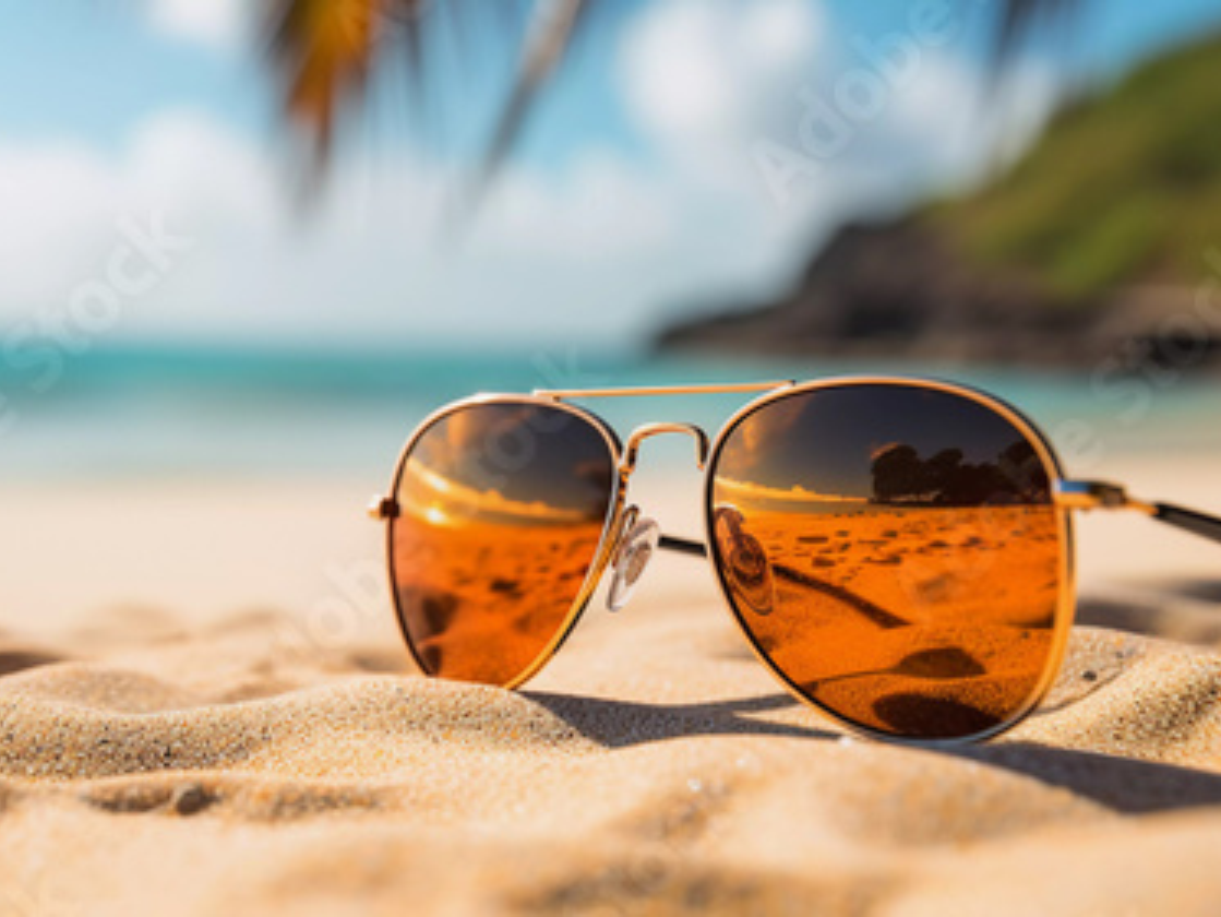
Before I do anything, I need to know how wide the orange tinted lens at (x=892, y=555) is.
=> 2.4 inches
What's the depth to the orange tinted lens at (x=892, y=555)?
=> 7.7 inches
